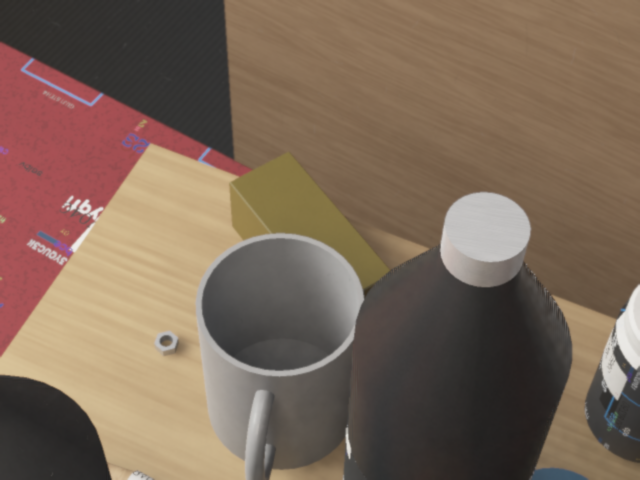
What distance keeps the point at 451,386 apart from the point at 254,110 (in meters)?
0.904

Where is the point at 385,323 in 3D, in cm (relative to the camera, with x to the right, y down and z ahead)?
(2.5, 3.2, 48.3)

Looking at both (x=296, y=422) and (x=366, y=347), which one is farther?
(x=296, y=422)

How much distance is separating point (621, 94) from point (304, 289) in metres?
0.432

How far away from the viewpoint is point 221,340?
729mm

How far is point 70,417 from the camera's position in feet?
1.523

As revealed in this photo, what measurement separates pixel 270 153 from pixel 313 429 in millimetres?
728

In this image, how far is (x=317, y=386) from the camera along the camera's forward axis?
2.130 ft

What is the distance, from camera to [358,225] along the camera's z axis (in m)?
0.822

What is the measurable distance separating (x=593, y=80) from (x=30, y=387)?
693 millimetres

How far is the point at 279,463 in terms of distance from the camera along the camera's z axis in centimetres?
71.4

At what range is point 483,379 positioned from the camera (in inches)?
18.32

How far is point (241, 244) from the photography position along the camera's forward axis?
67.6 centimetres

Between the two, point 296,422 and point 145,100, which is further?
point 145,100

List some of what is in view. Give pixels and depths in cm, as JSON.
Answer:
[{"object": "mug", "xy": [278, 329], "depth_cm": 75.8}]

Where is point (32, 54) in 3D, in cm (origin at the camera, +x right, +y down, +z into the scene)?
(-47.1, -30.4, 204.8)

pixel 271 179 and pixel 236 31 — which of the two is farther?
pixel 236 31

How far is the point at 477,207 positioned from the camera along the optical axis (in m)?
0.443
